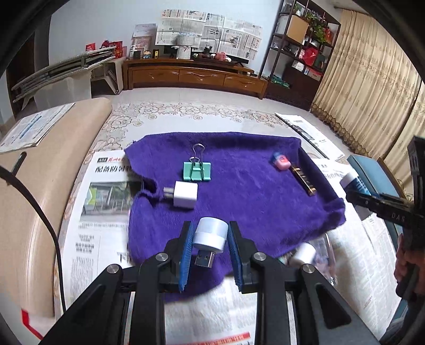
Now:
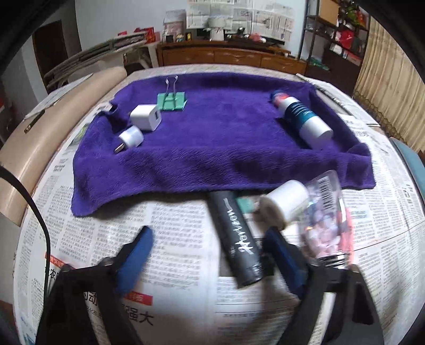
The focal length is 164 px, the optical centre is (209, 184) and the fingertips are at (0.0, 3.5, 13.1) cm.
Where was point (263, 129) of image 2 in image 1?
[274, 197]
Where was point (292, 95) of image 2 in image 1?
[285, 153]
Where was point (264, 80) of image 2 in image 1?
[262, 139]
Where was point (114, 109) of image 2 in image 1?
[154, 191]
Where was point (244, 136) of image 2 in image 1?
[265, 207]
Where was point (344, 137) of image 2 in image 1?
[326, 192]
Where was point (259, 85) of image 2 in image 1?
[258, 144]
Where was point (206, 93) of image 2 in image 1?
[218, 155]
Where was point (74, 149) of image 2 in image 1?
[96, 223]
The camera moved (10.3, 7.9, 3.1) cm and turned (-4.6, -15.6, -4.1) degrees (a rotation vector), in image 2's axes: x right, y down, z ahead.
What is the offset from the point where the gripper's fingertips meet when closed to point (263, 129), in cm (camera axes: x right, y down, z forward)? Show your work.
In image 1: (274, 197)
Lens distortion: small
With the camera's turn undone = (274, 197) rotated by (4.6, 15.6, 4.1) degrees = (332, 192)
Disparity in x = 332 − 263 = 69 px
Pixels from centre = 332 − 209 = 123 px
Depth = (focal length × move right − pixels from centre × move ahead) / disparity = (164 × 10.3 − 123 × 3.1) / 69 = (1689.2 − 381.3) / 69 = 1307.9 / 69 = 19.0 cm
Right of the camera ≈ 6.7 cm
Down from the camera ≈ -6.9 cm
From the fingertips = (right, down, depth) − fingertips = (6.7, -6.9, 19.0) − (0.0, 3.5, 13.1) = (6.7, -10.4, 5.9) cm
Between the fingers? no
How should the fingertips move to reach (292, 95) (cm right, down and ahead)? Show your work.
In image 1: (285, 153)
Lens distortion: too large to triangulate
Estimated depth ≈ 23.6 cm
Right of the camera ≈ 14.8 cm
Down from the camera ≈ -16.1 cm
From the fingertips = (right, down, depth) − fingertips = (14.8, -16.1, 23.6) − (0.0, 3.5, 13.1) = (14.8, -19.6, 10.5) cm
Between the fingers? no
